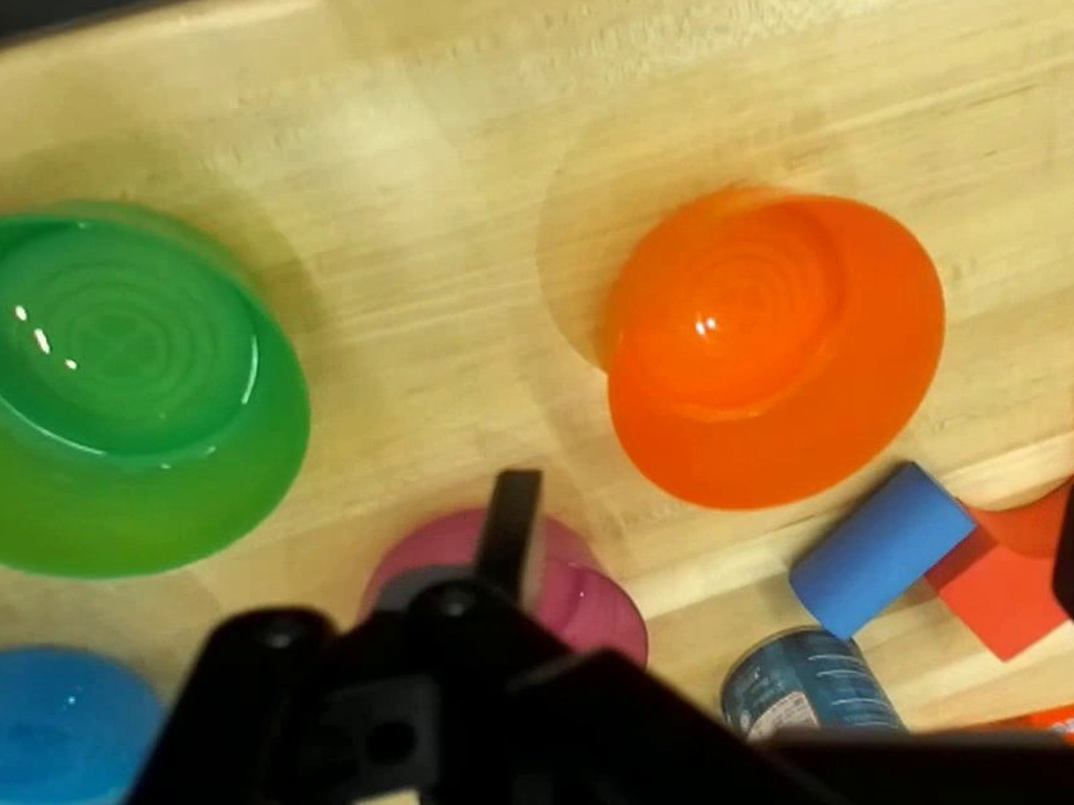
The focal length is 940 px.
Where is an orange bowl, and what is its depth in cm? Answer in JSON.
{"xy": [780, 349], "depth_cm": 36.3}
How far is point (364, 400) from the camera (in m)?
0.334
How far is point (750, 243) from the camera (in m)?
0.334
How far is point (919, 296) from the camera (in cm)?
31.4
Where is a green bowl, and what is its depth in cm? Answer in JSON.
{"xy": [70, 388], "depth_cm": 30.4}
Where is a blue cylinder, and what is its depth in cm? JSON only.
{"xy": [880, 549], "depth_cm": 39.3}
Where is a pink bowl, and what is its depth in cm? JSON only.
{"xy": [585, 598], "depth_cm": 37.6}
